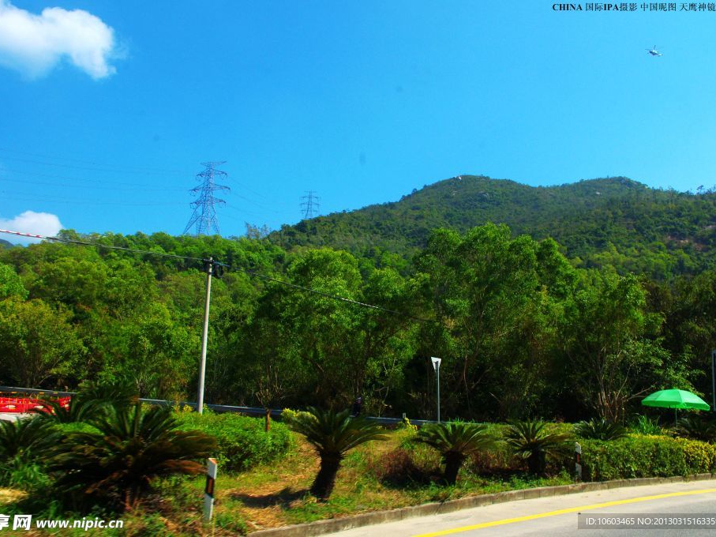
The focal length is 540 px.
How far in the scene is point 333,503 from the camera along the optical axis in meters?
8.60

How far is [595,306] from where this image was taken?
79.1 feet

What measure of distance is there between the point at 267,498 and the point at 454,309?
56.0ft

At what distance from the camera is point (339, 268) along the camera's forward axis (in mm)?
29256

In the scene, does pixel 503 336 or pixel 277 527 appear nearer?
pixel 277 527

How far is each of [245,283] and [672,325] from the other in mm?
42597

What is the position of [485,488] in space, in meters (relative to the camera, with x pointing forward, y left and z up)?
(10.41, -2.49, -4.28)

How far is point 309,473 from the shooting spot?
10.9m

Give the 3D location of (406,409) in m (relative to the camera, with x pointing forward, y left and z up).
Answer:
(30.08, -2.71, -7.93)

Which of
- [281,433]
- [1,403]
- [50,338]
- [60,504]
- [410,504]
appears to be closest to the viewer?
[60,504]

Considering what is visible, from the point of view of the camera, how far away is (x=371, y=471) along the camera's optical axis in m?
10.7

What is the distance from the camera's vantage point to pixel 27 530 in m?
6.04

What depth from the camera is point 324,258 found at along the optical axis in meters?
29.3

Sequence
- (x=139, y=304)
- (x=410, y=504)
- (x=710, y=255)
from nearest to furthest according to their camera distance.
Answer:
(x=410, y=504)
(x=139, y=304)
(x=710, y=255)

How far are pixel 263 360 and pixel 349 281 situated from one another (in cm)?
738

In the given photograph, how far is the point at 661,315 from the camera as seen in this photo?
90.5 feet

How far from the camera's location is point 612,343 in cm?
2400

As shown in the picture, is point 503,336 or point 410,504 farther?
point 503,336

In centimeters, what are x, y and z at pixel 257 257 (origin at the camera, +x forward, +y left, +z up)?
(7927, 1483, 156)

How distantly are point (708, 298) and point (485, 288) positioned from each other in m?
13.0

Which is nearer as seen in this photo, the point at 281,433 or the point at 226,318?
the point at 281,433

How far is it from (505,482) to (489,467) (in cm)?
76

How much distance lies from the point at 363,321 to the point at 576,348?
1042cm
